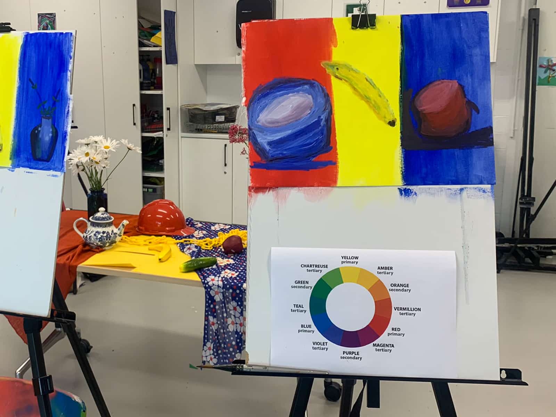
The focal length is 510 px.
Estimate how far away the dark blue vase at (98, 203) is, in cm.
208.0
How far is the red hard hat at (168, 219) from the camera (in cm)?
206.6
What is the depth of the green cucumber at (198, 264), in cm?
169.5
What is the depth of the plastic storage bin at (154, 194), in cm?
407.8
